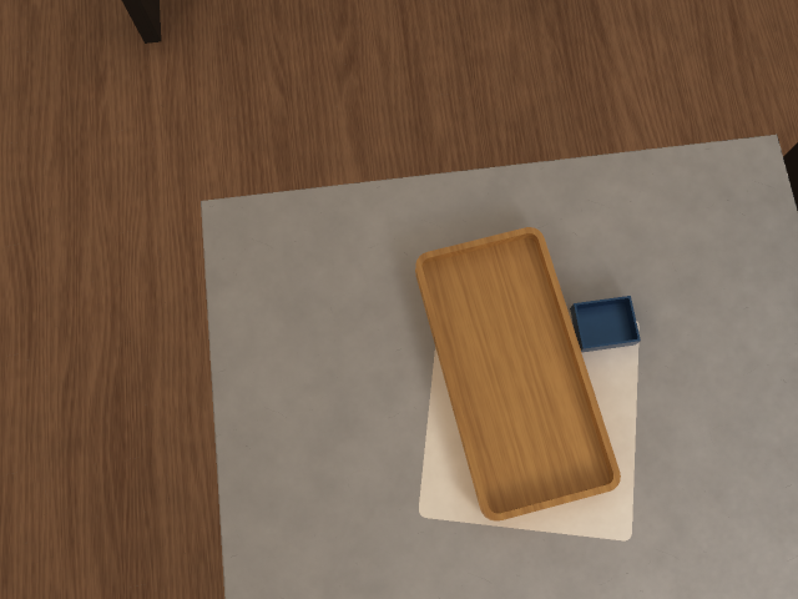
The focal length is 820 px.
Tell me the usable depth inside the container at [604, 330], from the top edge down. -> About 2.4 cm
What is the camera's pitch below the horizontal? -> About 75°
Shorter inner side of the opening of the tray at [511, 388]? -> About 16.7 cm
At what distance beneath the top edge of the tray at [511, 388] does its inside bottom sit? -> About 2.1 cm
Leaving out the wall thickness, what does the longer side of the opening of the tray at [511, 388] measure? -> About 35.4 cm
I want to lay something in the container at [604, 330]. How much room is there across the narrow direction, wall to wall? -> About 5.8 cm
